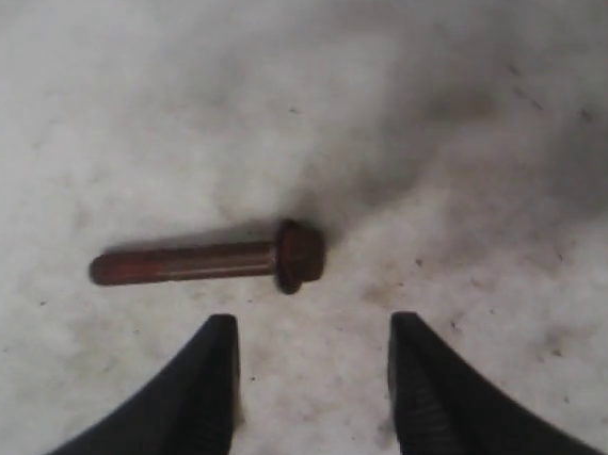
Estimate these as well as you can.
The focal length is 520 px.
Of the spot at pixel (545, 437) and the bolt at (208, 262), the one in front from the camera's view is the spot at pixel (545, 437).
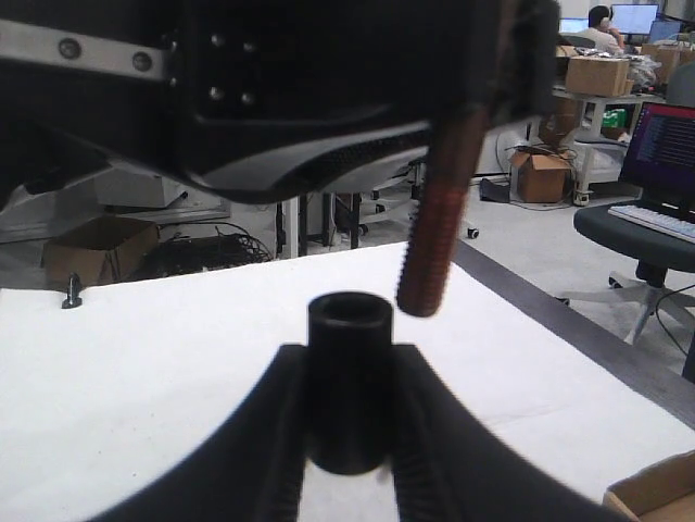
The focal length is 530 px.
Of the sleeve at (350, 374) and the spot at pixel (114, 264), the one in front from the camera's view is the sleeve at (350, 374).
